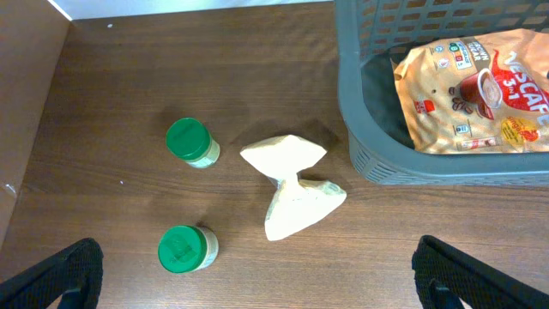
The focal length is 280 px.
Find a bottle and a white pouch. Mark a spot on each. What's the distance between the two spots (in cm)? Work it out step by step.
Bottle: at (191, 144), depth ≈ 43.9 cm
White pouch: at (283, 154), depth ≈ 44.1 cm
Offset in the image plane ≈ 14.6 cm
Depth offset = 44.1 - 43.9 = 0.2 cm
Distance = sqrt(offset in the image plane^2 + depth offset^2) = sqrt(14.6^2 + 0.2^2) = 14.6 cm
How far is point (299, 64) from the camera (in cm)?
55.4
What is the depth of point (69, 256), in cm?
8.0
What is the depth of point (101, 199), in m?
0.524
